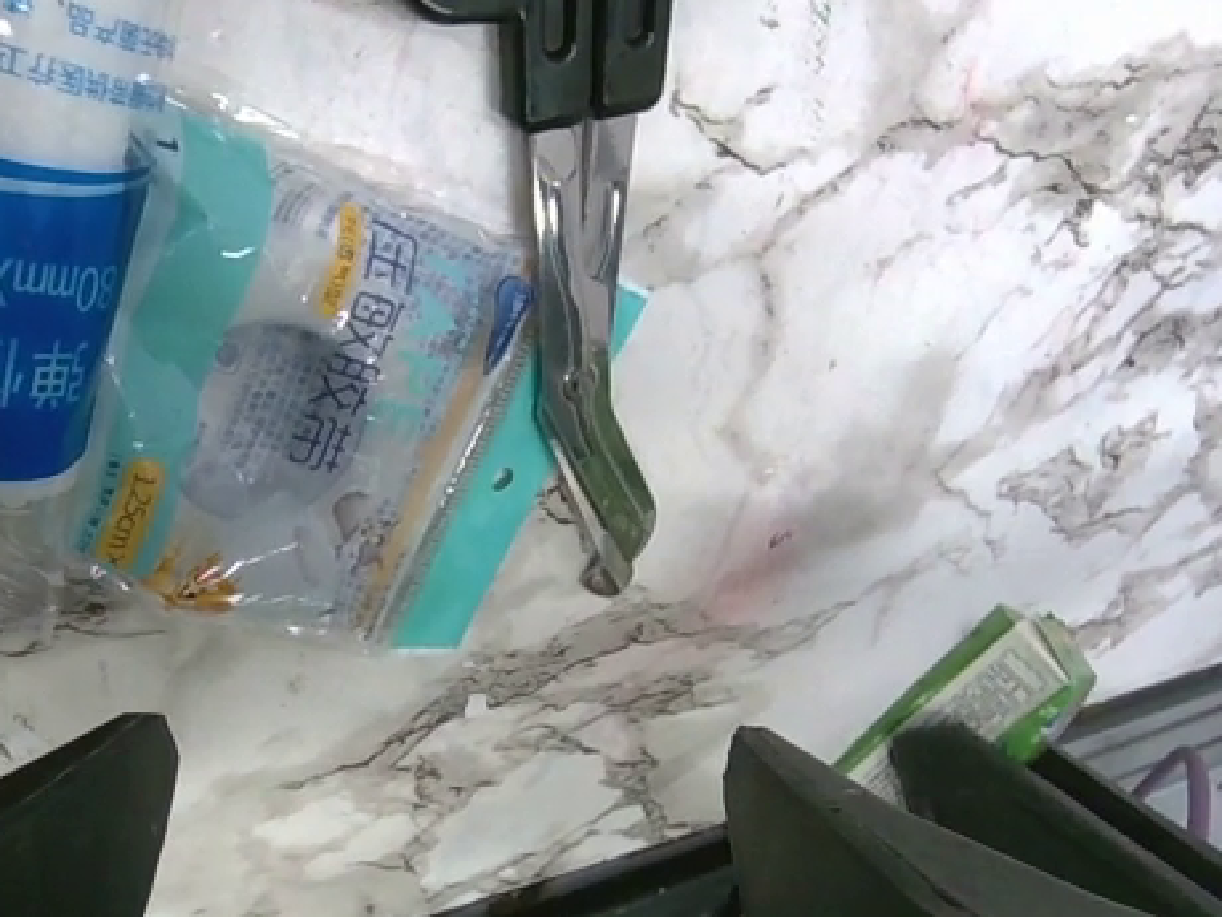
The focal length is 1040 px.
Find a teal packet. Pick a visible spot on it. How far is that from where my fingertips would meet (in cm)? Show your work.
Where the fingertips would meet: at (435, 750), depth ~ 14.9 cm
Teal packet: at (322, 453), depth ~ 15.5 cm
Ahead = object depth - fingertip depth = 15.5 - 14.9 = 0.6 cm
Right of the fingertips ~ -1.7 cm
Down from the fingertips ~ -4.3 cm
Straight-line distance = sqrt(ahead**2 + right**2 + down**2) = sqrt(0.6**2 + (-1.7)**2 + (-4.3)**2) = 4.7 cm
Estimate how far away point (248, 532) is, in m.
0.153
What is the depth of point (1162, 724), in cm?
47.0
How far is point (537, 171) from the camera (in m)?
0.156
